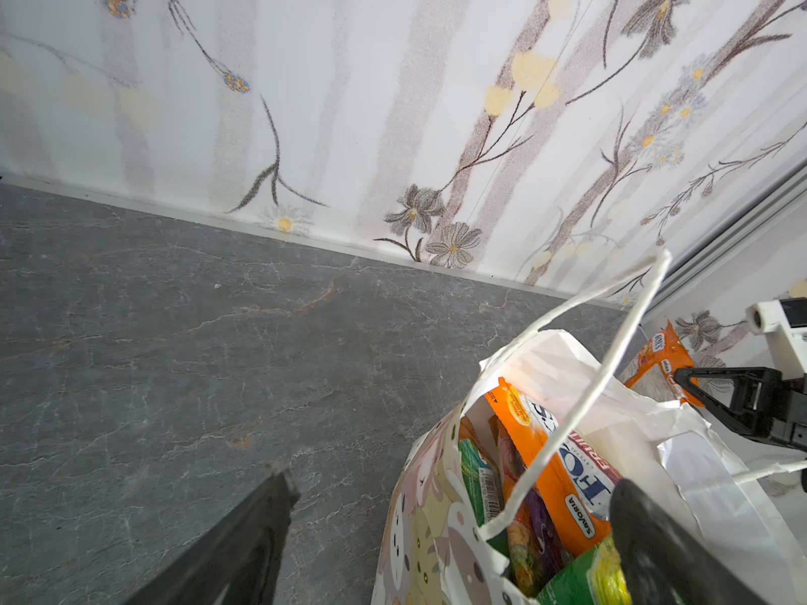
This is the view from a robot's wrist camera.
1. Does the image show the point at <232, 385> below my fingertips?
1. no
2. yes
1. no
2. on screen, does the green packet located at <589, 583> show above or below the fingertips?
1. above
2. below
2. below
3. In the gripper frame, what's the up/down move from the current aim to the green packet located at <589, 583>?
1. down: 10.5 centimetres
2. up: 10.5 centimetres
1. down: 10.5 centimetres
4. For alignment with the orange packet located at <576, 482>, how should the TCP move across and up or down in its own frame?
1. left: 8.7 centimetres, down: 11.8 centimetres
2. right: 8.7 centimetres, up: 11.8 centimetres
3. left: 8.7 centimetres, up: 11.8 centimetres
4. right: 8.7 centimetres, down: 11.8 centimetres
4. right: 8.7 centimetres, down: 11.8 centimetres
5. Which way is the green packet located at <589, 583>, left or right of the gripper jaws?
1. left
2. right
2. right
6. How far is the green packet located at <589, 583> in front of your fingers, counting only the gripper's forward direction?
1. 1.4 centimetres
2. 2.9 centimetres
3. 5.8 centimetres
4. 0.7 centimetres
2. 2.9 centimetres
